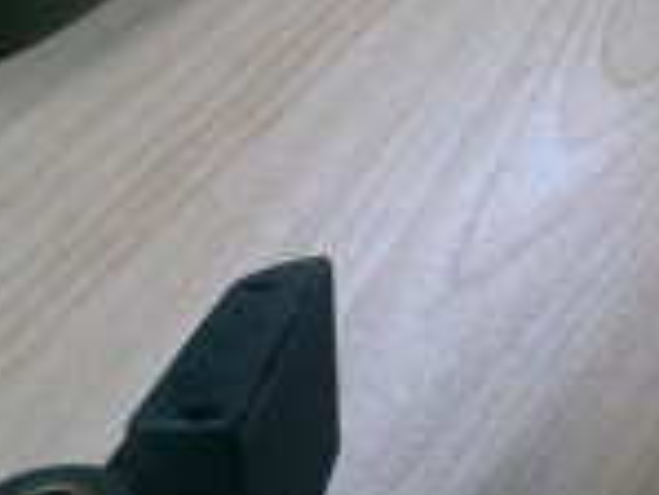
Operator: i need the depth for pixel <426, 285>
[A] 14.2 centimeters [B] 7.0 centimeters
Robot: [A]
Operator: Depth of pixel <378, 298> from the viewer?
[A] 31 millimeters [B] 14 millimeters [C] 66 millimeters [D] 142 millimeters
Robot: [D]
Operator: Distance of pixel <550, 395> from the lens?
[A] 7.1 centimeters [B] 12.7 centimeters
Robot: [B]
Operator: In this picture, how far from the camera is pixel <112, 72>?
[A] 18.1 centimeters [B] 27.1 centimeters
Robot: [A]
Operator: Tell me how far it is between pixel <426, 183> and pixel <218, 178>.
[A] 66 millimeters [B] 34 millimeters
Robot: [B]
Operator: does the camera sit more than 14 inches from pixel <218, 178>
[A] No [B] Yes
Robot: [A]
